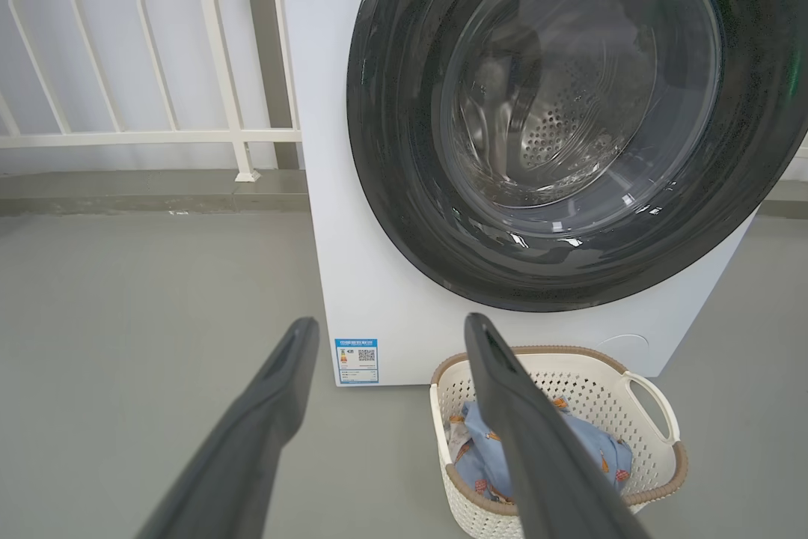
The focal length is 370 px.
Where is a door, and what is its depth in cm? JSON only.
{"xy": [387, 188], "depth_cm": 39.8}
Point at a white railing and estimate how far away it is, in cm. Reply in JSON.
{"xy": [111, 137], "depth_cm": 110.2}
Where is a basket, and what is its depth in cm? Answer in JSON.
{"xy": [643, 465], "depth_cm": 45.9}
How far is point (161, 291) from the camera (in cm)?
83.7
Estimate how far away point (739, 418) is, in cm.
59.7
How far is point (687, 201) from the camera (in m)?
0.419
